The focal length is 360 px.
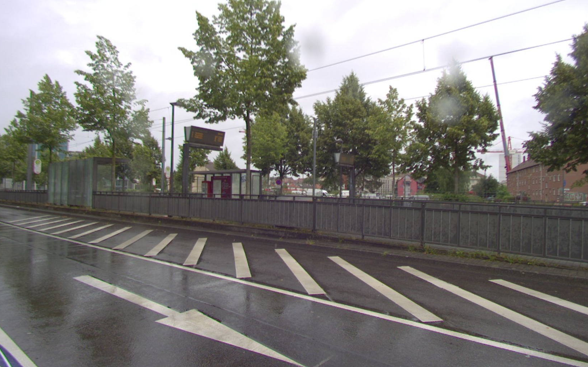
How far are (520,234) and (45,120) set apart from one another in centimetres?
2674

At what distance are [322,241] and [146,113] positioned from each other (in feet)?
43.7

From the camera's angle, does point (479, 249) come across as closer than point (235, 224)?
Yes

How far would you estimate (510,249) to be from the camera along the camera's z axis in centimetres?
656

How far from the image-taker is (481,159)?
96.3ft

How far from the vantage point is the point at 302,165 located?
39.1 meters

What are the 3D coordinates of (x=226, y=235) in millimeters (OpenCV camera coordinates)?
(-2028, 1506, 10683)

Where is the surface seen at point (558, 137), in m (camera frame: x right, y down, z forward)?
(18.72, -3.15, 25.61)

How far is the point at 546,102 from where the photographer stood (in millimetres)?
24890

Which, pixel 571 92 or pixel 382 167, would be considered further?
pixel 382 167

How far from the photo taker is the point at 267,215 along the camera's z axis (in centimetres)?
1049

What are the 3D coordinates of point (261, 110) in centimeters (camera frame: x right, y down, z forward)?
(-97, -212, 1073)

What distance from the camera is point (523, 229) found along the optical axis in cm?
647

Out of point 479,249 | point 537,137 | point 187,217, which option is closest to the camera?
point 479,249

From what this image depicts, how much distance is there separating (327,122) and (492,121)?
45.4ft

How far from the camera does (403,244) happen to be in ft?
25.8

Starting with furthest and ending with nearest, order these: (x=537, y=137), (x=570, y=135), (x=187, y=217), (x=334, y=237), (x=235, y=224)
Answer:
(x=537, y=137), (x=570, y=135), (x=187, y=217), (x=235, y=224), (x=334, y=237)

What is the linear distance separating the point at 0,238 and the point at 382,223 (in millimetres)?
11560

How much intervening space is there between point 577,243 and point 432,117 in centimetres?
2428

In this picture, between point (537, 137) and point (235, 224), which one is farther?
point (537, 137)

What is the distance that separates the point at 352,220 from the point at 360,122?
24458mm

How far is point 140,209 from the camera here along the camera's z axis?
605 inches

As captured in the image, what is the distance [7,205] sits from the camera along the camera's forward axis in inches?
1151
